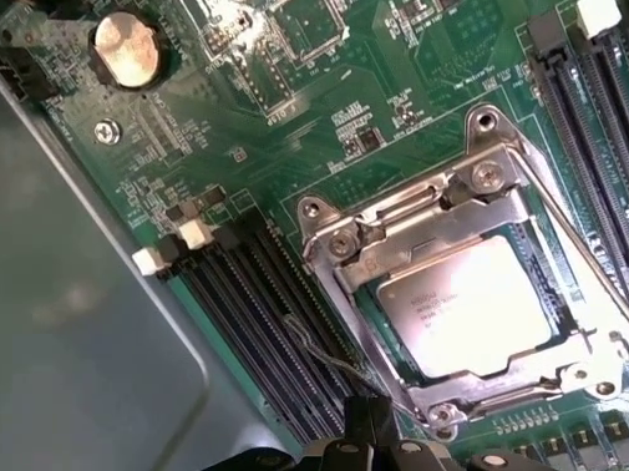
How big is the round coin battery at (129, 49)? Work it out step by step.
Actual size ≈ 2.1 cm
Opposite edges: (107, 15), (151, 81)
Size in pixels = √((151 - 107)² + (81 - 15)²) = 79 px
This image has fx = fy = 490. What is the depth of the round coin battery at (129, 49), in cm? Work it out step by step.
Distance = focal length · actual size / size in pixels = 490 · 2.1 / 79 = 13.0 cm
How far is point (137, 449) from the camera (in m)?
0.14
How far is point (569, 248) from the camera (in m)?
0.14
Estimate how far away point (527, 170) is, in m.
0.13
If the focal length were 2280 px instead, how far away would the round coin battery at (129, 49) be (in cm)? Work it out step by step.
Distance = focal length · actual size / size in pixels = 2280 · 2.1 / 79 = 60.6 cm
